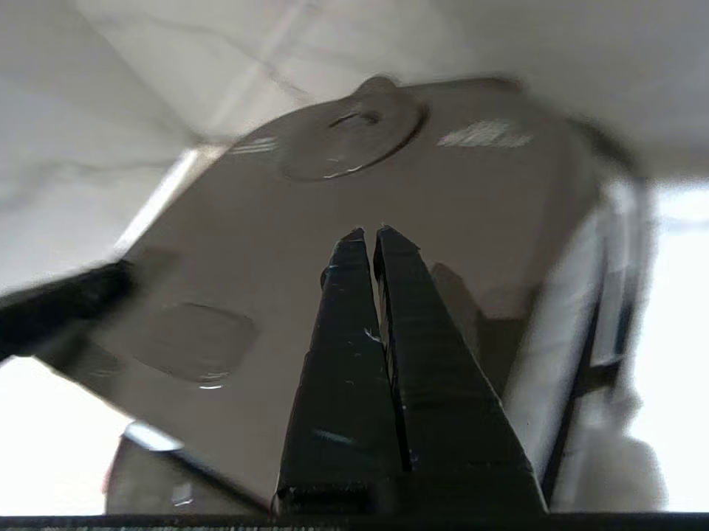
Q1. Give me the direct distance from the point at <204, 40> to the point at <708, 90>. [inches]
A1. Approximately 19.9 inches

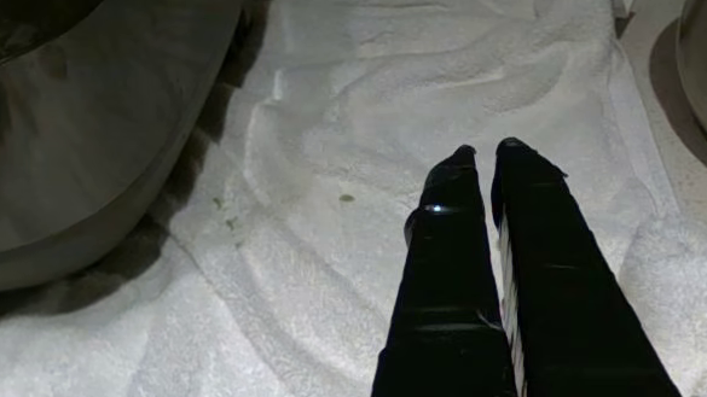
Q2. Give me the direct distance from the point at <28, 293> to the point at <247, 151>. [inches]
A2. Approximately 5.5 inches

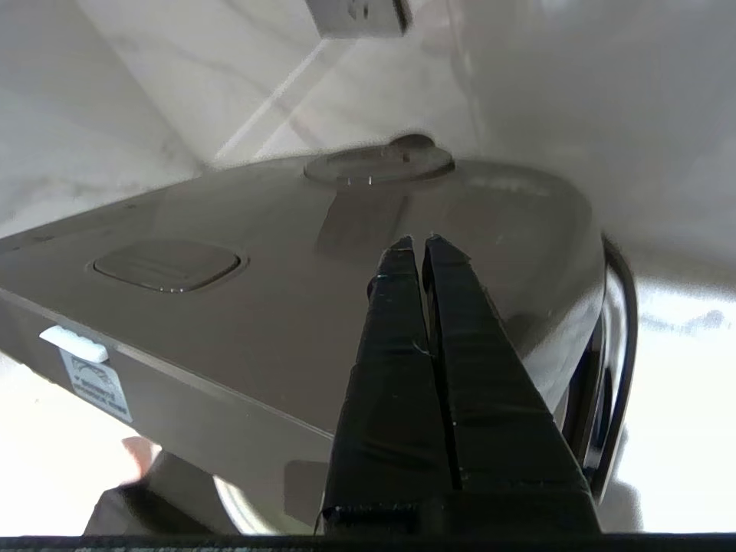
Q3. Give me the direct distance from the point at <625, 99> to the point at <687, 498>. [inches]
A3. Approximately 11.2 inches

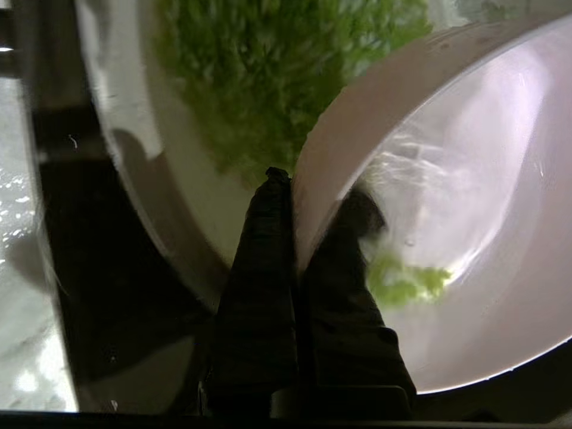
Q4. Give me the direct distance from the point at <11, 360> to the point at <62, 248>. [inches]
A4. Approximately 3.4 inches

